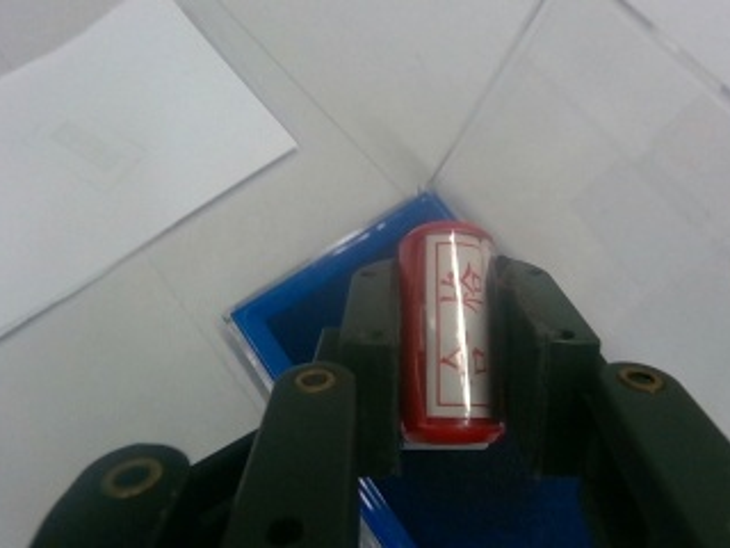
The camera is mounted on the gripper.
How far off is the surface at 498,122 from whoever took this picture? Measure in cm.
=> approximately 21.2 cm
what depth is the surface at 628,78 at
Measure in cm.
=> approximately 22.2 cm
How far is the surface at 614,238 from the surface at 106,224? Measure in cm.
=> approximately 19.5 cm
